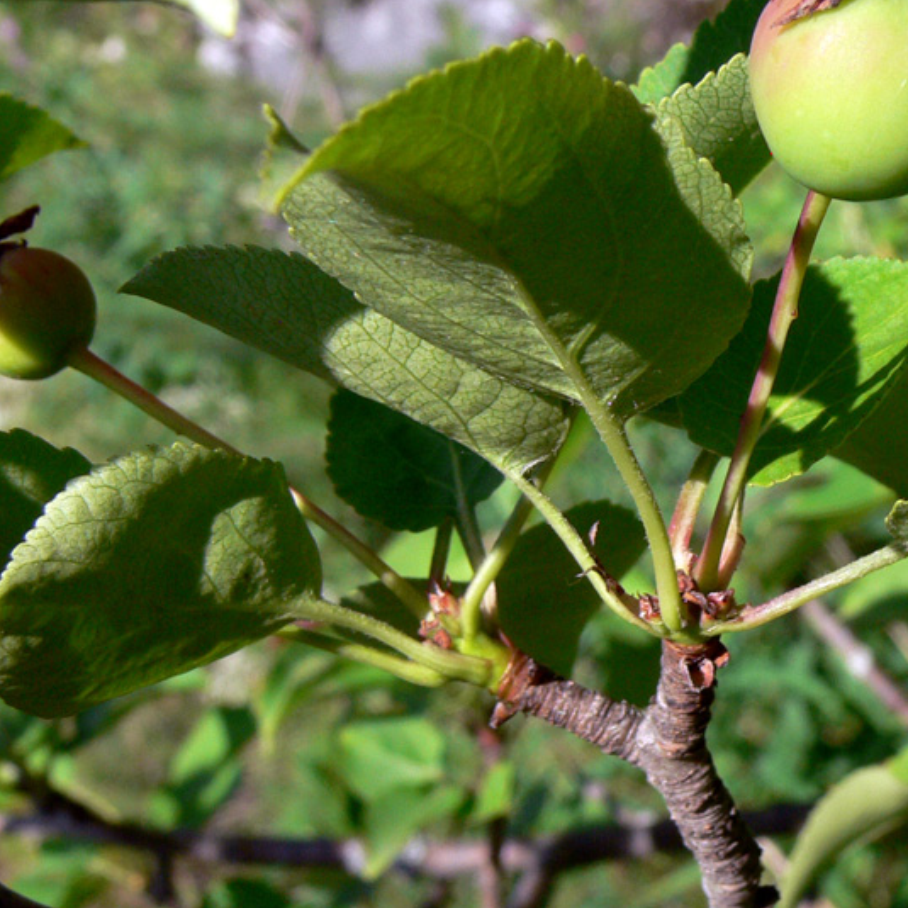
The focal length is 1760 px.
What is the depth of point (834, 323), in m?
0.18
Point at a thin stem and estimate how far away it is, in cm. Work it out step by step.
Location: (759, 397)
Endpoints: (706, 588), (815, 192)
Size in pixels = sqrt((815 - 706)^2 + (588 - 192)^2) = 411 px
Real size: about 4.0 cm
Distance = focal length * real size / size in pixels = 1760 * 4.0 / 411 = 17.1 cm
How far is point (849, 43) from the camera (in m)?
0.15
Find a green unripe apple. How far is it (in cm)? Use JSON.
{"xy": [873, 85], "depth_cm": 14.8}
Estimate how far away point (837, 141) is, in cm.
14.9
